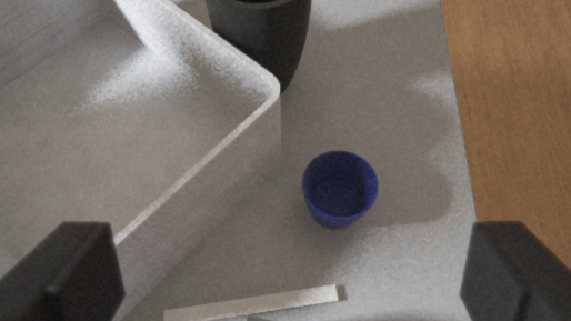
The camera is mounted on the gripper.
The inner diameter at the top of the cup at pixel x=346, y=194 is 5 centimetres.
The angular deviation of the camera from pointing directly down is 29°.
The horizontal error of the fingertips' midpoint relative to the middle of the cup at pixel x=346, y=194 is 10 centimetres.
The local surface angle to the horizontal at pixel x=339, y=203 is 0°.
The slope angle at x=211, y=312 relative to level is 0°.
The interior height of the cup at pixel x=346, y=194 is 3 centimetres.
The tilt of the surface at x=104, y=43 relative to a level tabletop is 0°.
